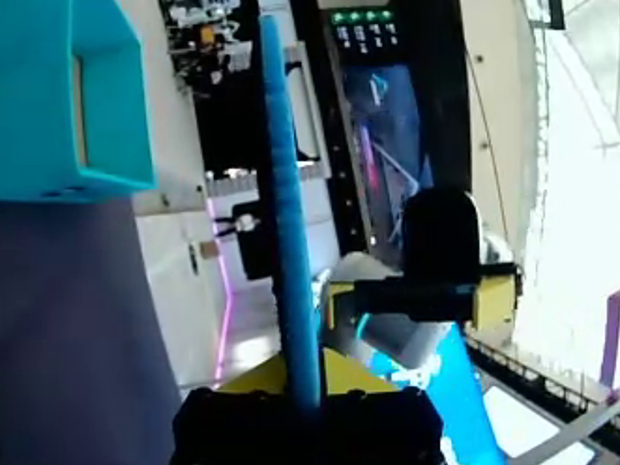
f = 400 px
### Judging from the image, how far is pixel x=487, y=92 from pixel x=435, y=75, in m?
about 1.14 m

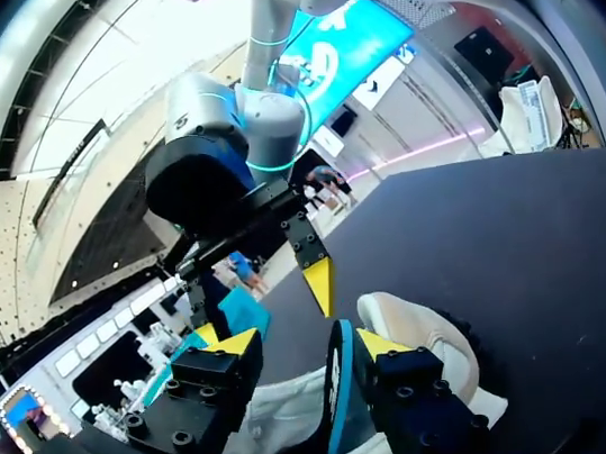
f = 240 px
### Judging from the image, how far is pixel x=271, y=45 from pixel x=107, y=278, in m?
about 8.14 m

